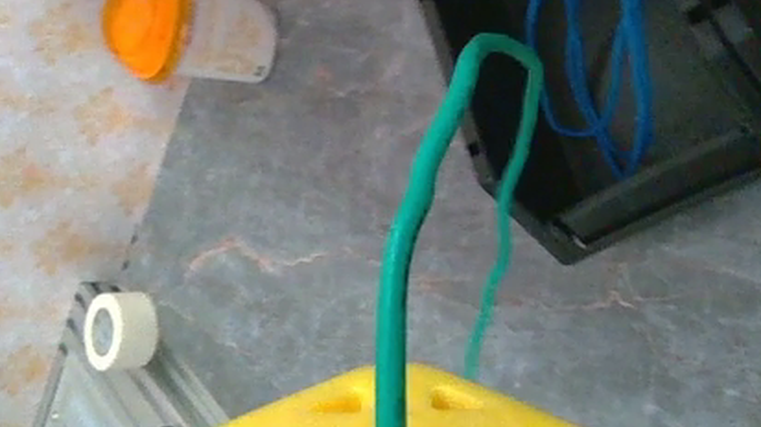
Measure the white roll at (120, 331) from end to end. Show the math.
Real size ≈ 6.6 cm
Endpoints: (120, 291), (120, 369)
Size in pixels = 369 − 291 = 78 px
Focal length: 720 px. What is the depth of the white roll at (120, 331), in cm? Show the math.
Distance from the camera = focal length × real size ÷ size in pixels = 720 × 6.6 ÷ 78 = 60.9 cm
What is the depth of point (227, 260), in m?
0.582
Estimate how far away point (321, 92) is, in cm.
53.4
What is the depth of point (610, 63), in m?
0.378
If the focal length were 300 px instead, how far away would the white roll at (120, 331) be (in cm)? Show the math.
Distance from the camera = focal length × real size ÷ size in pixels = 300 × 6.6 ÷ 78 = 25.4 cm
